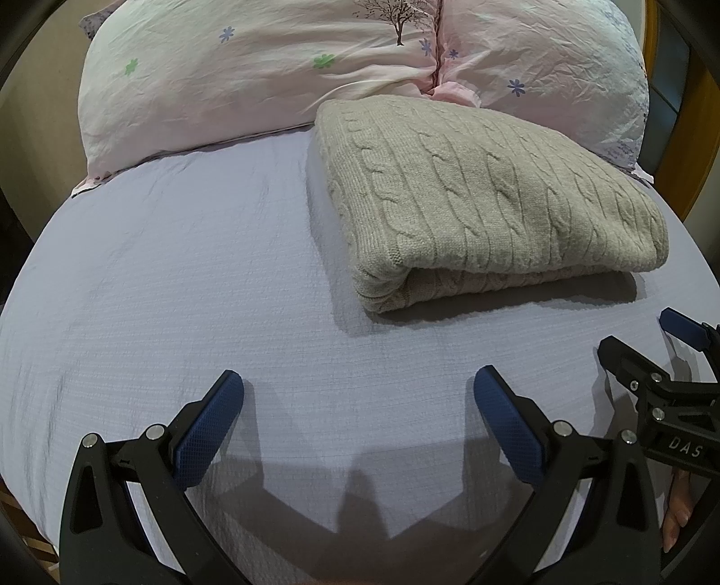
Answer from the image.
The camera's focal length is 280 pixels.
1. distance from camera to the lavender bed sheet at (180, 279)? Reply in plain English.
I'd estimate 144 millimeters.
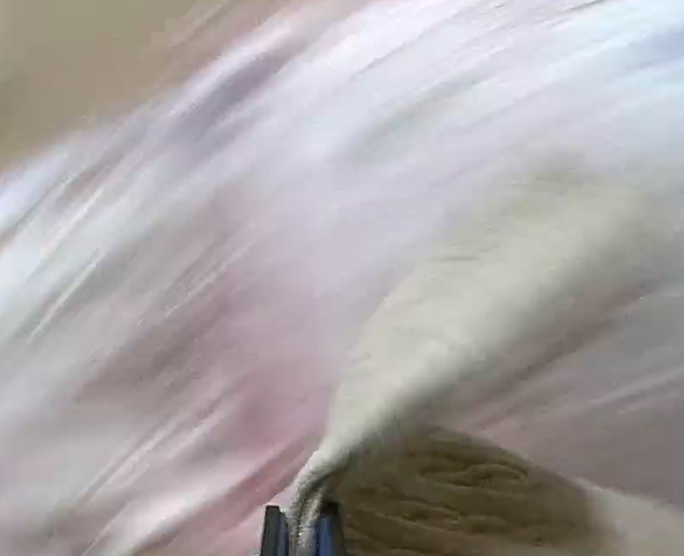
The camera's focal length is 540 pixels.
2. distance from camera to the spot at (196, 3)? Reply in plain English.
I'd estimate 419 millimeters.
